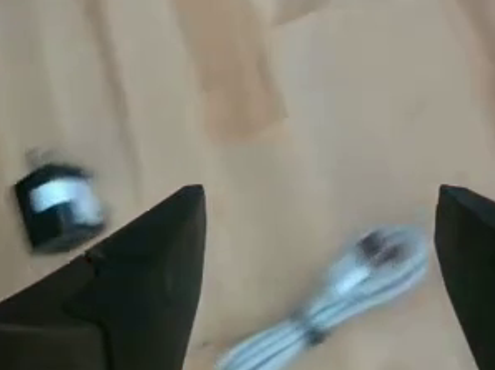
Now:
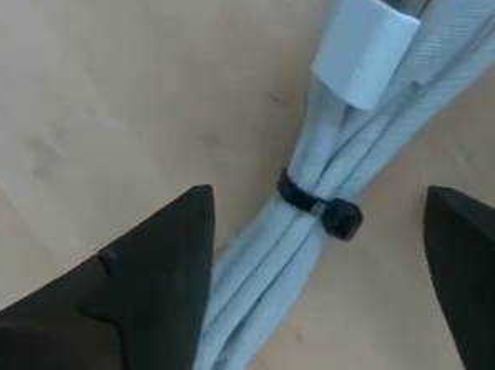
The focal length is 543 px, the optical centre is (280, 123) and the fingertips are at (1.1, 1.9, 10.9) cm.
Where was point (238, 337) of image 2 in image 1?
out of view
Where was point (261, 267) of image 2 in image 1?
[268, 347]
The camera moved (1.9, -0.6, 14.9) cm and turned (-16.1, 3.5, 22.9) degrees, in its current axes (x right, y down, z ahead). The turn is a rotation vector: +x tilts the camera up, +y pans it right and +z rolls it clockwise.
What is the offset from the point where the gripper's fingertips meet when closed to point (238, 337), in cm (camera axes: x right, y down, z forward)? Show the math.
Match in image 1: out of view, so can't triangulate
Depth ~ 11.2 cm
Right of the camera = (x - centre x) * depth / focal length = (238 - 280) * 11.2 / 543 = -0.9 cm
Down from the camera = (y - centre y) * depth / focal length = (337 - 123) * 11.2 / 543 = 4.4 cm
Offset = (right, down, depth) - fingertips = (-0.9, 4.4, 11.2) - (1.1, 1.9, 10.9) = (-2.0, 2.5, 0.3) cm
Would the fingertips close on that exact spot? no
